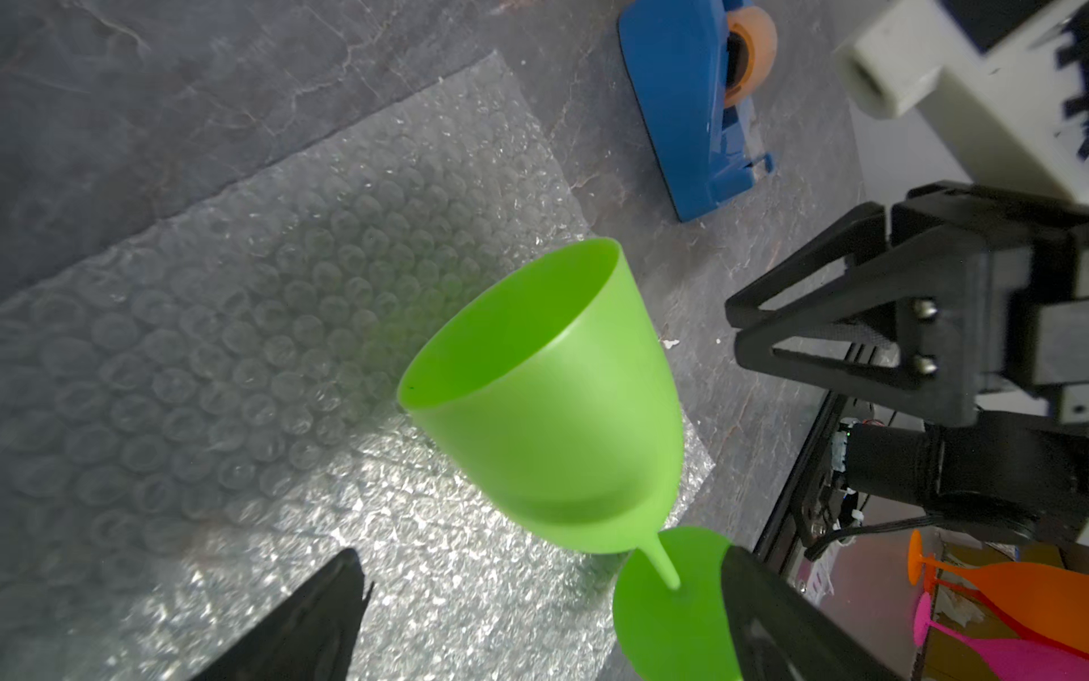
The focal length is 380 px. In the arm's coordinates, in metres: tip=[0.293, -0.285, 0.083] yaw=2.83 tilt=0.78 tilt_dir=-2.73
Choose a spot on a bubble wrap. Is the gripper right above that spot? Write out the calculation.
Bubble wrap: at (210, 443)
Spot straight below the gripper: (434, 480)
Offset right in the image ≈ -0.068 m
Offset up in the image ≈ 0.023 m
Image right, in the arm's axes = (cos(yaw), sin(yaw)) = (cos(2.83), sin(2.83)) = (-0.952, 0.307)
Image up, in the arm's axes = (-sin(yaw), cos(yaw)) = (-0.307, -0.952)
Move = offset right · image right + offset up · image up = -0.068 · (-0.952, 0.307) + 0.023 · (-0.307, -0.952) = (0.058, -0.043) m
Target = tip + move = (0.293, -0.285) + (0.058, -0.043) = (0.351, -0.328) m
Distance to move = √(0.058² + (-0.043)²) = 0.072 m
Lined up (within 0.02 m)? 0.072 ≥ 0.02, so no
